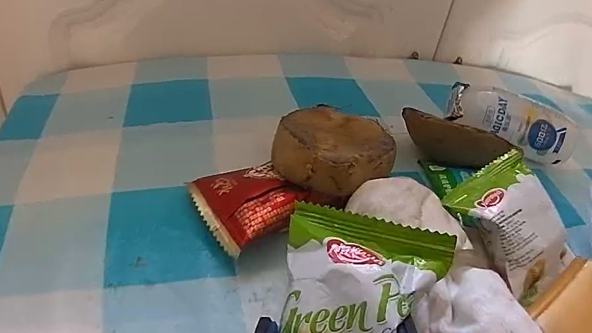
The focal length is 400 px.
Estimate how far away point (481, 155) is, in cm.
21.4
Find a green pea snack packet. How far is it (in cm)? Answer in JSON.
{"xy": [349, 323], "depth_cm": 11.4}
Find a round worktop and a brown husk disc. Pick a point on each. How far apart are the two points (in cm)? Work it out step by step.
Round worktop: at (33, 257), depth ≈ 14.1 cm
Brown husk disc: at (334, 146), depth ≈ 17.2 cm
Offset across the image ≈ 14.1 cm
Depth offset = 17.2 - 14.1 = 3.1 cm
Total distance = √(offset across the image² + depth offset²) = √(14.1² + 3.1²) = 14.4 cm
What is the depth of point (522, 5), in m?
0.335
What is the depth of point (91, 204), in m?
0.168
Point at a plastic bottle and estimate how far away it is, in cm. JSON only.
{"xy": [519, 123], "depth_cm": 24.3}
